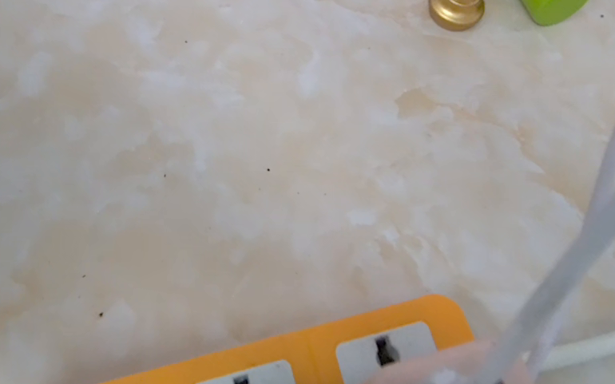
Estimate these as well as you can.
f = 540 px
Camera-to-pixel <466, 203> range?
A: 647 millimeters
B: 400 millimeters
C: 247 millimeters
C
Would pixel <167, 295> be more than 100 millimeters from the camera in this shot?
A: Yes
B: No
A
Say how far pixel <255, 22> is from pixel <506, 22>.
A: 220 millimeters
B: 135 millimeters
B
Please determine how far apart pixel <77, 304> and pixel <7, 133> are.
A: 85 millimeters
B: 46 millimeters
C: 25 millimeters
D: 159 millimeters
A
